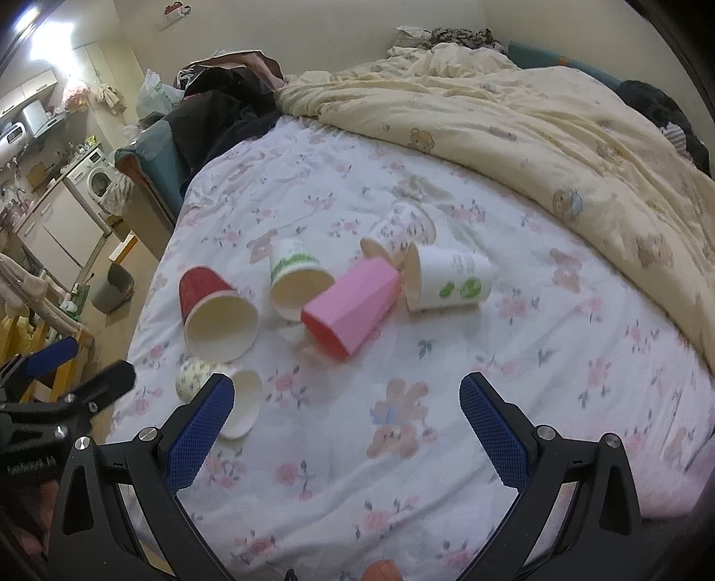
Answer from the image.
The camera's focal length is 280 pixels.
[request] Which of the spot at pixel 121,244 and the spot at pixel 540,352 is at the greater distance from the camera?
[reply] spot at pixel 121,244
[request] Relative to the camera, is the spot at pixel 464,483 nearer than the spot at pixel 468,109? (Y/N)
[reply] Y
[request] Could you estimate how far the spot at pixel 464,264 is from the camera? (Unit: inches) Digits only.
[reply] 9.8
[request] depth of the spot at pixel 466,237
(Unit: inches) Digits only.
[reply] 13.0
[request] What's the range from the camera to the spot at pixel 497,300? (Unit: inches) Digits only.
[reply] 10.7
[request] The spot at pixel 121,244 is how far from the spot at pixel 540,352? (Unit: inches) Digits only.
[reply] 93.1
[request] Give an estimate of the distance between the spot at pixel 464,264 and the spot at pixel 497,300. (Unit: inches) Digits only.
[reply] 2.7
